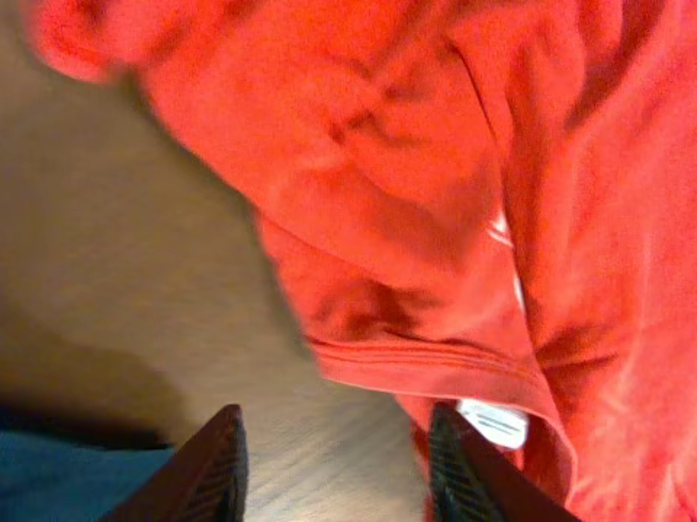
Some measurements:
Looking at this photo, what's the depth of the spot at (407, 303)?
roughly 235 mm
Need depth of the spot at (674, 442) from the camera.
roughly 268 mm
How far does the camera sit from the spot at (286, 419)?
roughly 271 mm
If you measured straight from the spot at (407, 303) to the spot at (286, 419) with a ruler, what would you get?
roughly 102 mm
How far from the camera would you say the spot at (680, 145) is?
roughly 244 mm
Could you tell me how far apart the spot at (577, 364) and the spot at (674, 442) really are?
roughly 84 mm
